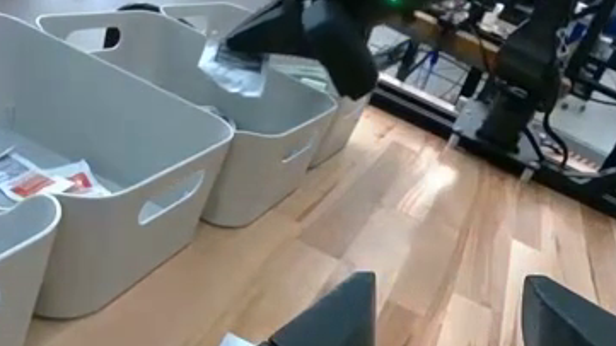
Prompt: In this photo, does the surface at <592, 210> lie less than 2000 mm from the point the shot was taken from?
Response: yes

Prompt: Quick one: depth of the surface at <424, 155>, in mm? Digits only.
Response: 668

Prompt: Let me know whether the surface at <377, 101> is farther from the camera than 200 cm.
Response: no

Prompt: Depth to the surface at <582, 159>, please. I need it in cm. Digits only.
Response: 80.0

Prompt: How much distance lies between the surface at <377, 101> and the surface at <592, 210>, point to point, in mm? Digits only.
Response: 334

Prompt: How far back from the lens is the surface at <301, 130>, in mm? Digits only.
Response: 416

